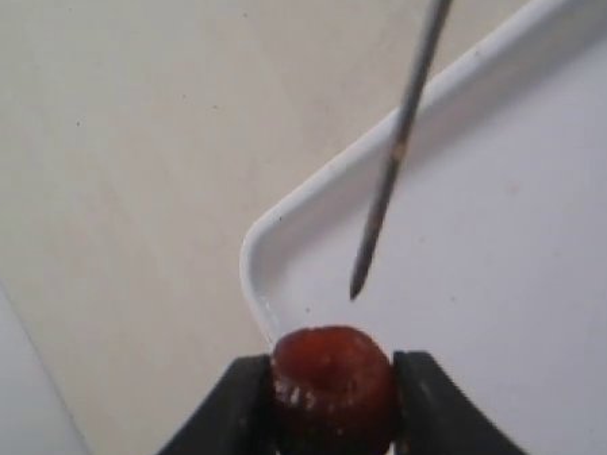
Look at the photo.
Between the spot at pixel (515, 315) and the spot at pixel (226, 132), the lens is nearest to the spot at pixel (515, 315).
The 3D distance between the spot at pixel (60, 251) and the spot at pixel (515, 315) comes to 27.8 centimeters.
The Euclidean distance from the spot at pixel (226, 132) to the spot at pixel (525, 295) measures 14.2 centimeters.
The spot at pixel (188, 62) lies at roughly 29.1 centimeters from the camera.
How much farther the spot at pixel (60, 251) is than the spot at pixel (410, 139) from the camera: 17.3 centimeters.
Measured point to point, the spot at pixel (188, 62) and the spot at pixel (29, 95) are 13.6 centimeters apart.
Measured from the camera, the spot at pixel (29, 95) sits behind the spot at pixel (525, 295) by 16.6 centimeters.
